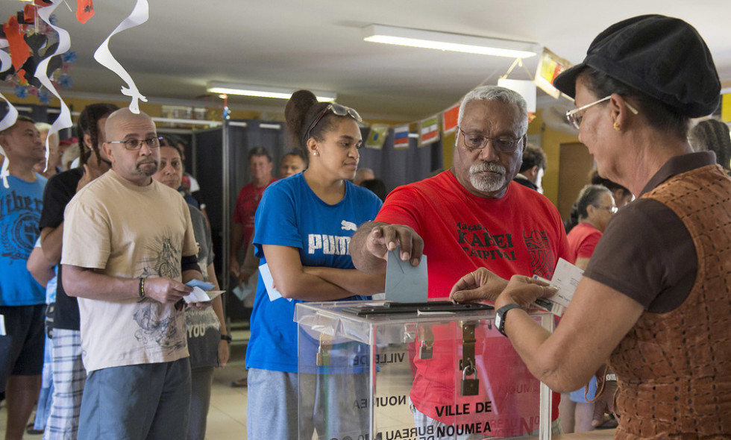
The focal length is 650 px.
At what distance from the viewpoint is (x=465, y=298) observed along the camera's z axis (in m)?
1.29

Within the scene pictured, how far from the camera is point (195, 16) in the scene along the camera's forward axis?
5.32 metres

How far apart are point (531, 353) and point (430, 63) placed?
642 centimetres

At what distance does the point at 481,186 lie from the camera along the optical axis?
1697 millimetres

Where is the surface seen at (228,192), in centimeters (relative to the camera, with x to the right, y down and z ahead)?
(-132, -26, 627)

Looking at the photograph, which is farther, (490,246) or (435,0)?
(435,0)

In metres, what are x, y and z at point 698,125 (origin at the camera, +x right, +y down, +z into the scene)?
(1.30, -0.37, 2.53)

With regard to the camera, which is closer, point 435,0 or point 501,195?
point 501,195

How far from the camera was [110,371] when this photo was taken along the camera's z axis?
2.10m

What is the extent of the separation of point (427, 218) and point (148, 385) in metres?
1.16

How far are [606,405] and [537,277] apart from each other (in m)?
0.66

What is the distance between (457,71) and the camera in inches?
297

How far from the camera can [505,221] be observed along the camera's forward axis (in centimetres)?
173

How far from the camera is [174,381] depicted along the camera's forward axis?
7.47ft

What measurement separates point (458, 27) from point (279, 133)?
2039 millimetres

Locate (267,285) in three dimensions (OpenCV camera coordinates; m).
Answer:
(-0.31, 0.21, 2.04)

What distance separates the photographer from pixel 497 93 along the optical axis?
5.66 ft

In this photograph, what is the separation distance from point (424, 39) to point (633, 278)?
520cm

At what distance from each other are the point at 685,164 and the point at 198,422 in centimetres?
242

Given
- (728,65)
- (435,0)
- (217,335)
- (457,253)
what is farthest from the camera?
(728,65)

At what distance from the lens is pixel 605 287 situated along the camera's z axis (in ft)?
3.07

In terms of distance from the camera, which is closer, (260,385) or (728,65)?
(260,385)

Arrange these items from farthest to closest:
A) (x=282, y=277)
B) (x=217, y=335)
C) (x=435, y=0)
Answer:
(x=435, y=0)
(x=217, y=335)
(x=282, y=277)
